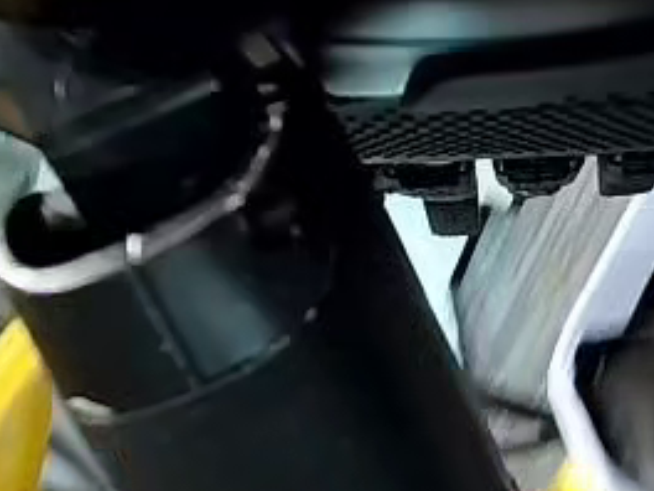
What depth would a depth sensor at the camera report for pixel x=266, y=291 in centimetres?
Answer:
about 6 cm
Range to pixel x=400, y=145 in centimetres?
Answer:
about 8 cm
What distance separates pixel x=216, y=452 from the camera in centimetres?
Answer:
about 6 cm
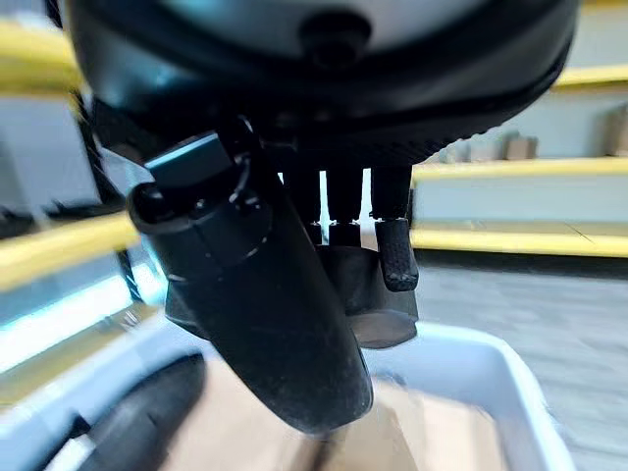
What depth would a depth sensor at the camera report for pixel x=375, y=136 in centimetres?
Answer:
about 7 cm
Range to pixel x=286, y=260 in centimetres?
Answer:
about 7 cm
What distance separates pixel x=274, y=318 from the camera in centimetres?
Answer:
about 7 cm
